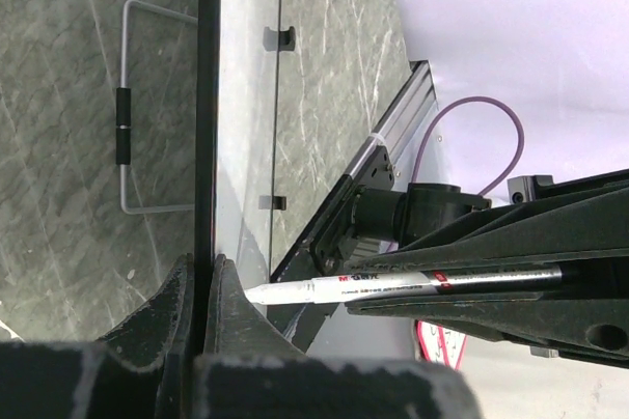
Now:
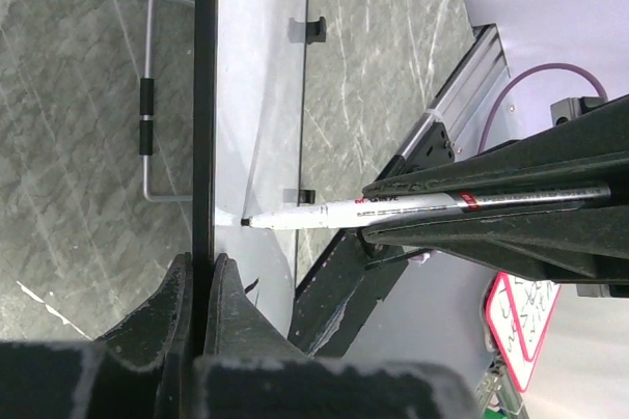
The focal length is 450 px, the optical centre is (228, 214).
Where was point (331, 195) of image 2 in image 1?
[287, 209]
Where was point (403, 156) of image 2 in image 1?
[351, 175]
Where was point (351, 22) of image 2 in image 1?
[310, 42]
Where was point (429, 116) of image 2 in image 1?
[373, 140]
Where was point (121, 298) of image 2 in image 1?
[77, 309]
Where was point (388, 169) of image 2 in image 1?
[338, 187]
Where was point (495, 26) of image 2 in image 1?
[427, 62]
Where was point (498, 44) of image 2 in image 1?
[429, 79]
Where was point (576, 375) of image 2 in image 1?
[488, 389]
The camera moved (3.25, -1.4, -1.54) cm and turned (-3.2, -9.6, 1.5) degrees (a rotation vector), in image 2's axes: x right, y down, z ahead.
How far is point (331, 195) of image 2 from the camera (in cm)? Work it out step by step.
In image 1: (287, 209)
Lens distortion: small
Corrected for the turn = (287, 209) rotated by (3.2, 9.6, -1.5) degrees = (366, 180)
Shift in x = 366 − 331 = 35 px
Pixels from centre = 366 − 228 = 138 px
Depth = (focal length × move right − pixels from centre × move ahead) / shift = (450 × 3.25 − 138 × (-1.54)) / 35 = (1462.5 − (-212.52)) / 35 = 1675.02 / 35 = 47.9 cm
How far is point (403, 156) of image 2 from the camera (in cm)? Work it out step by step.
In image 1: (351, 175)
Lens distortion: small
Corrected for the turn = (351, 175) rotated by (3.2, 9.6, -1.5) degrees = (436, 142)
Shift in x = 436 − 403 = 33 px
Pixels from centre = 436 − 228 = 208 px
Depth = (focal length × move right − pixels from centre × move ahead) / shift = (450 × 3.25 − 208 × (-1.54)) / 33 = (1462.5 − (-320.32)) / 33 = 1782.82 / 33 = 54.0 cm
